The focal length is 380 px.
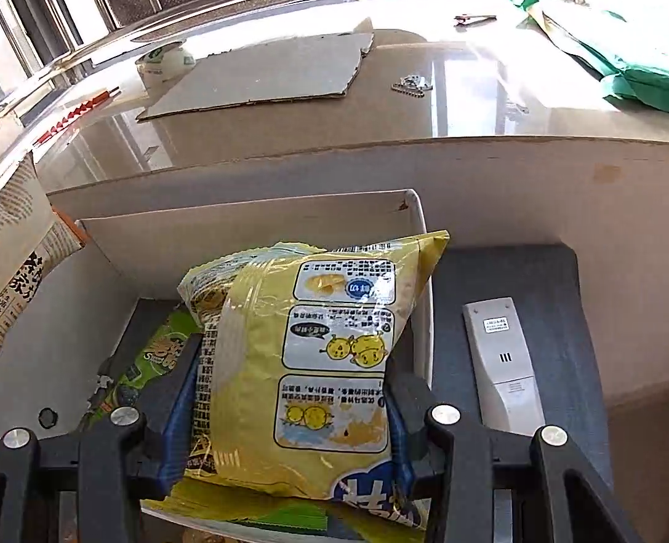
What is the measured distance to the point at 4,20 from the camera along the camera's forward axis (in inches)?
17.06

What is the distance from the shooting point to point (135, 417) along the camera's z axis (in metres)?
0.071

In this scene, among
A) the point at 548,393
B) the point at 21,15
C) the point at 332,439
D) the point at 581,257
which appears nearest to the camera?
the point at 332,439

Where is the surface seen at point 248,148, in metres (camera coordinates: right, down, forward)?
(-0.072, -0.105, 0.305)

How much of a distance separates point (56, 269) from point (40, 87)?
0.667m

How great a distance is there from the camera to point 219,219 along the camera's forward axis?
0.263 metres

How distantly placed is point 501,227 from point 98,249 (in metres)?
0.378

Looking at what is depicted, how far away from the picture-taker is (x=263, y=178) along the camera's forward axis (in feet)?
1.003

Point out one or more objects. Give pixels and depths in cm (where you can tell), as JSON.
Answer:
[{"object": "yellow bag", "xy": [320, 344], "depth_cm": 9.1}, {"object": "windowsill", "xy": [412, 104], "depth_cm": 30.7}, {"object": "green packet", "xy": [160, 349], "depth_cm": 30.8}, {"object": "white box", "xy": [418, 313]}, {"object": "remote", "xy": [503, 363], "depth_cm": 25.3}]

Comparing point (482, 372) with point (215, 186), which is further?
point (215, 186)

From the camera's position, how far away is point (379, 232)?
25.5 cm

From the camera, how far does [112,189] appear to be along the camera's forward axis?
0.327 m

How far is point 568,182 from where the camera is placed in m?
0.278

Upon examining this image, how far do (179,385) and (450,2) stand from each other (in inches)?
28.77

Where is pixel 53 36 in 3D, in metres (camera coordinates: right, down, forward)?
(-0.692, -0.594, 0.619)

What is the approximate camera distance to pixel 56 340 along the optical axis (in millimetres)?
258

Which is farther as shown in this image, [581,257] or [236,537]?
[581,257]
